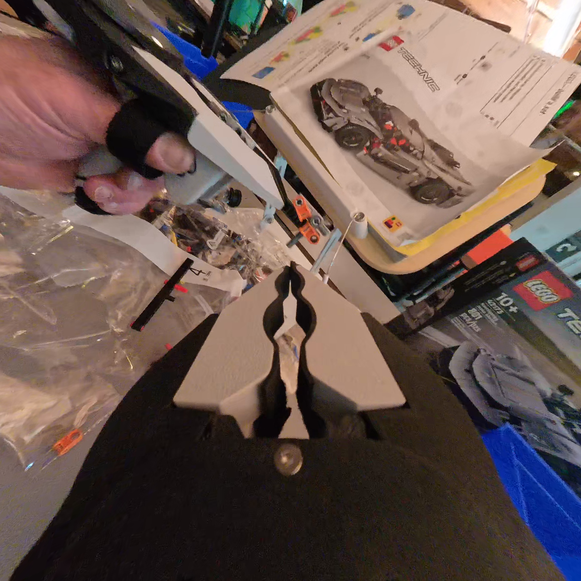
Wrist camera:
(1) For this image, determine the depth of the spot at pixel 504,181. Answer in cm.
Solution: 23.6 cm.
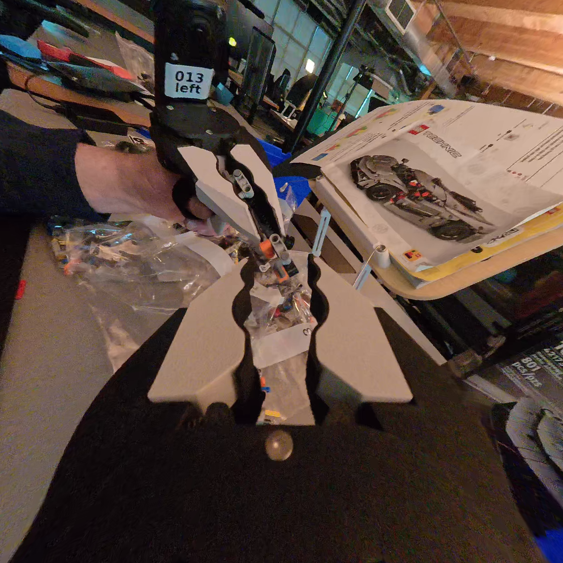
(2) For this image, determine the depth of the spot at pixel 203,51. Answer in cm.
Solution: 18.4 cm.
